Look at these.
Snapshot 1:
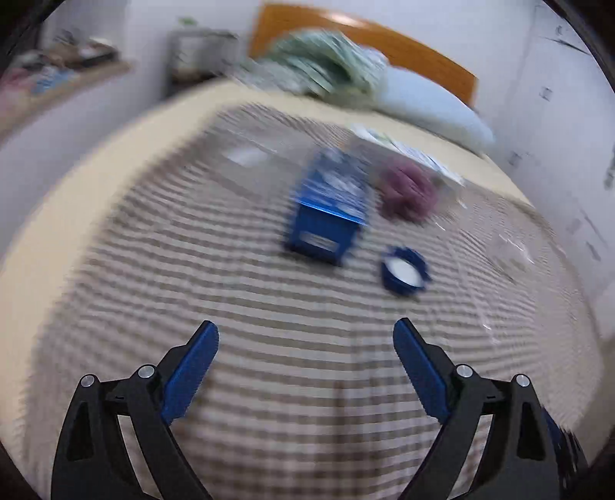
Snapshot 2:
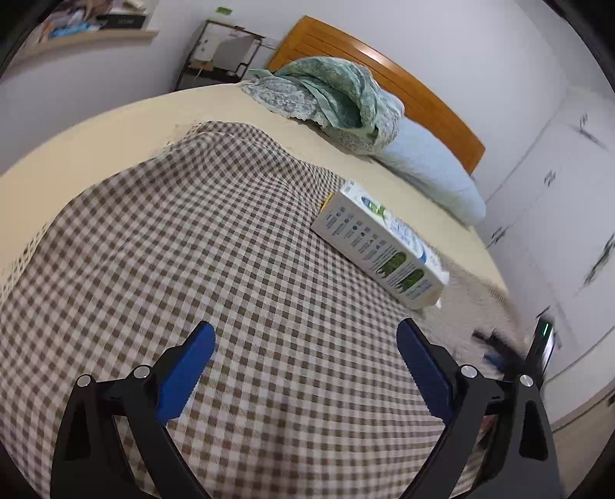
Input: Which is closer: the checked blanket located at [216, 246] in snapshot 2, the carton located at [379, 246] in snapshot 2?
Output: the checked blanket
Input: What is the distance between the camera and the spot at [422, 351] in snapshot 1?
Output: 8.2 cm
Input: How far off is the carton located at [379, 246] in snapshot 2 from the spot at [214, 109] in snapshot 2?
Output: 50.7 cm
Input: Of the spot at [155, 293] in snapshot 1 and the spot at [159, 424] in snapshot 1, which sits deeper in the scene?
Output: the spot at [155, 293] in snapshot 1
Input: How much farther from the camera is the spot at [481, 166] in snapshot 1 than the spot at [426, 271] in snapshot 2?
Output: 56.5 cm
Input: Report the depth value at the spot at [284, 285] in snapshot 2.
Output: 22.7 cm
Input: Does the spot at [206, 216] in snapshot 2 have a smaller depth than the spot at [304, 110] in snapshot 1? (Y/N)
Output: Y
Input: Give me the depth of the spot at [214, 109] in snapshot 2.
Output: 47.0 cm
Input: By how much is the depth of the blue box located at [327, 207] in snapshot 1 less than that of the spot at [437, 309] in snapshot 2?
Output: 19.1 cm
